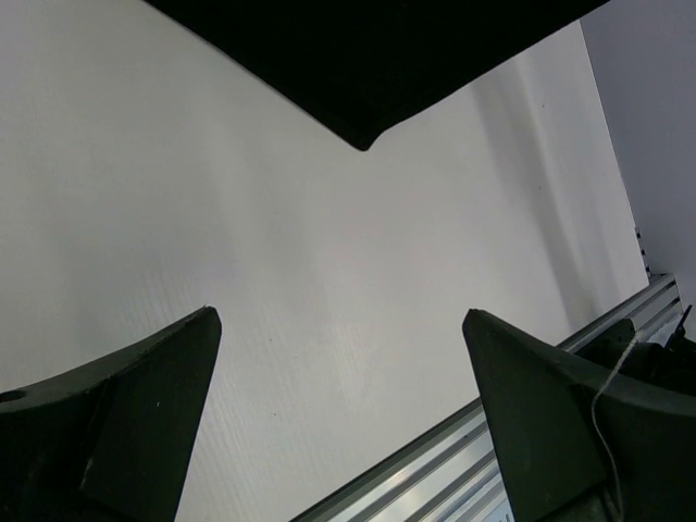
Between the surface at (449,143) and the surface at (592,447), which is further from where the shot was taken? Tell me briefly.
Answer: The surface at (449,143) is the farther one.
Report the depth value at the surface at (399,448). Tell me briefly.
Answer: 35.0 cm or so.
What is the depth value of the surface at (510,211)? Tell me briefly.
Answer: Approximately 48.2 cm.
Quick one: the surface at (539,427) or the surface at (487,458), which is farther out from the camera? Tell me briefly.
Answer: It's the surface at (487,458).
